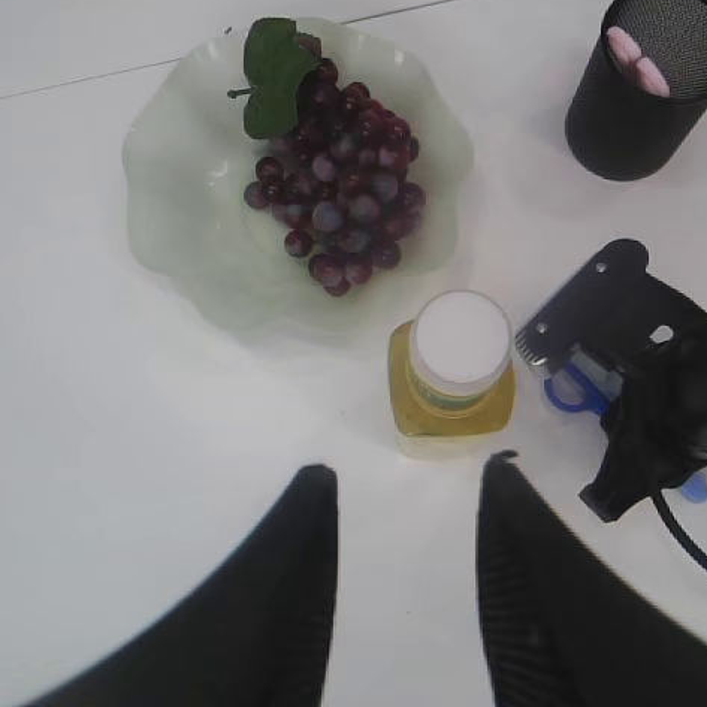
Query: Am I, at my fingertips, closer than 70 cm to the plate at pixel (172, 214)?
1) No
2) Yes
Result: 2) Yes
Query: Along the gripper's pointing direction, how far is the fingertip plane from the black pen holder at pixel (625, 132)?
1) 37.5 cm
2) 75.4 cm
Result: 1) 37.5 cm
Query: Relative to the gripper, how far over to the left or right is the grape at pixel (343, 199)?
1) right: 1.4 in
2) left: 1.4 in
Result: 2) left: 1.4 in
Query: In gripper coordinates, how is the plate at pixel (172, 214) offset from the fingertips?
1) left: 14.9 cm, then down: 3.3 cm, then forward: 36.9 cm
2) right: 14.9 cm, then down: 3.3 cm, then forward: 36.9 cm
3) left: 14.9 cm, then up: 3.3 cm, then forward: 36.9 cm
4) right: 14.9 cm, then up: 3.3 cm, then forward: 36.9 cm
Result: 1) left: 14.9 cm, then down: 3.3 cm, then forward: 36.9 cm
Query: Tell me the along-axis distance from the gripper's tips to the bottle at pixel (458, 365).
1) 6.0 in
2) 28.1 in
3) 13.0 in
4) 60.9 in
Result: 1) 6.0 in
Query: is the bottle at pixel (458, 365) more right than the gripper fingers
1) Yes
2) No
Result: 1) Yes
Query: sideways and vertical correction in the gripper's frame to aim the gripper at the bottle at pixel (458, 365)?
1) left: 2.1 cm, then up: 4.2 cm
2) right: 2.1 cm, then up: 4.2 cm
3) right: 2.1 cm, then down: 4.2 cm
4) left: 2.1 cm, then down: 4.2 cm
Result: 3) right: 2.1 cm, then down: 4.2 cm
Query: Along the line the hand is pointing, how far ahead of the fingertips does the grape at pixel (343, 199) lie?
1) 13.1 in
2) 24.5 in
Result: 1) 13.1 in
